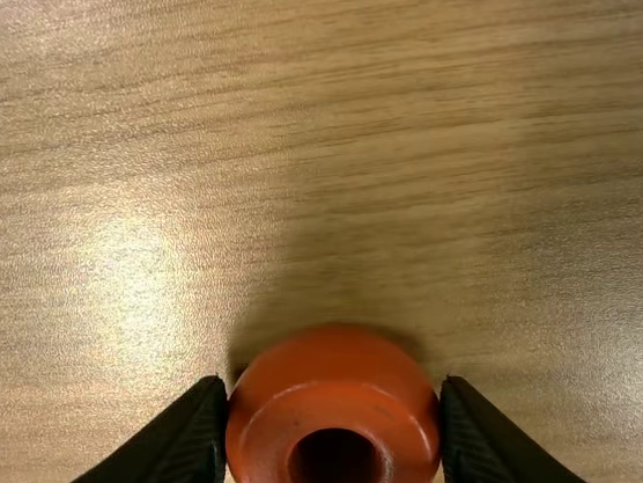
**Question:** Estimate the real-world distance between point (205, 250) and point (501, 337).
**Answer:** 6.5 centimetres

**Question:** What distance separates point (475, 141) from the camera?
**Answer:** 8.4 centimetres

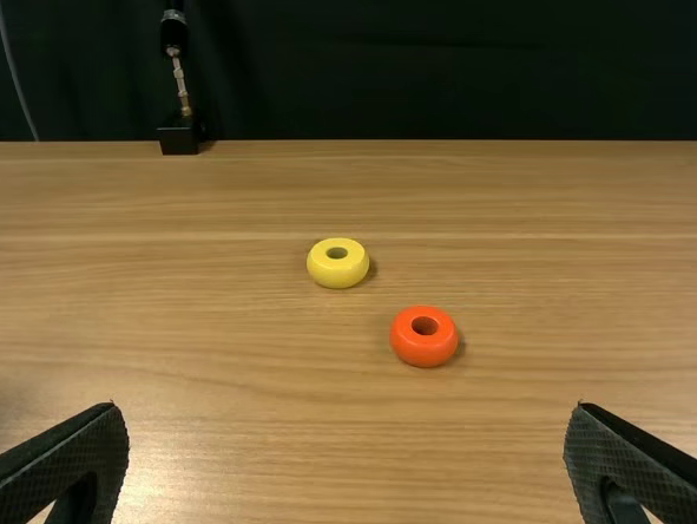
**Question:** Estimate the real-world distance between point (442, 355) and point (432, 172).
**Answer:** 29.1 centimetres

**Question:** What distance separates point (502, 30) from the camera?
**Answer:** 62.1 centimetres

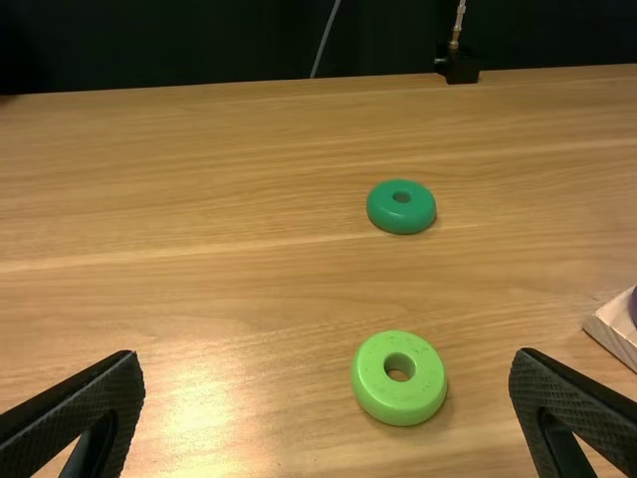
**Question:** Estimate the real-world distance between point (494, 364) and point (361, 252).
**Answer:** 12.1 centimetres

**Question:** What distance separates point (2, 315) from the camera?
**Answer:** 26.0 centimetres

